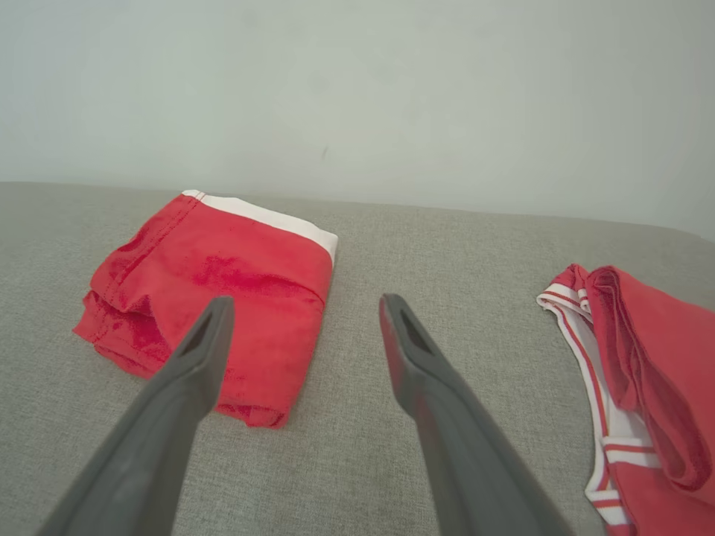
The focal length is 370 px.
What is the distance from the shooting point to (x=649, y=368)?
21.6 cm

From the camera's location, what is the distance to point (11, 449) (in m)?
0.19

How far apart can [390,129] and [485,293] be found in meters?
0.30

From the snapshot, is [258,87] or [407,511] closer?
[407,511]

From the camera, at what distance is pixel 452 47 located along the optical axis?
0.46 m

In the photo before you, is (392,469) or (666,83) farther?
(666,83)

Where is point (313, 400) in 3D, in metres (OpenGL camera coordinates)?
(-0.028, -0.084, -0.223)

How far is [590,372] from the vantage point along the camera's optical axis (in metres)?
0.25

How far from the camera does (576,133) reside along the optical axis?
0.49 m

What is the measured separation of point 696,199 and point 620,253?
261 millimetres

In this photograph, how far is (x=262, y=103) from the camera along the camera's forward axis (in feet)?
1.69

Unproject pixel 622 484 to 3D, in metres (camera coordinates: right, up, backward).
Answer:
(0.137, -0.112, -0.187)

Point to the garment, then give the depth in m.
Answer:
(215, 269), 0.258 m

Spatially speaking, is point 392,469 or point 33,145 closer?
point 392,469

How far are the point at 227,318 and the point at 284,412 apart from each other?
10.7cm

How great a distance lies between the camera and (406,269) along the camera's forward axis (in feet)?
1.07

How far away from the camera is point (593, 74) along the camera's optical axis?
456mm

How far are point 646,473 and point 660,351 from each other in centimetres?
6.7
